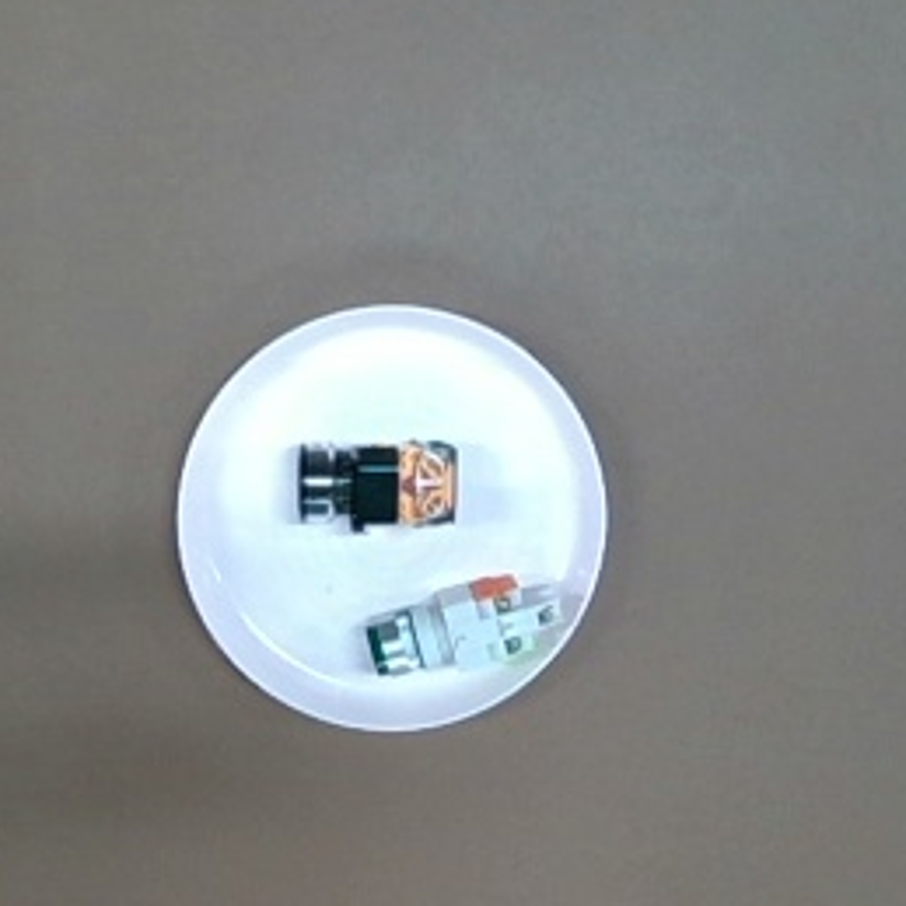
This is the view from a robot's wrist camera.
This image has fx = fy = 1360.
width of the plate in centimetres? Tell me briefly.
18.5 cm, roughly.
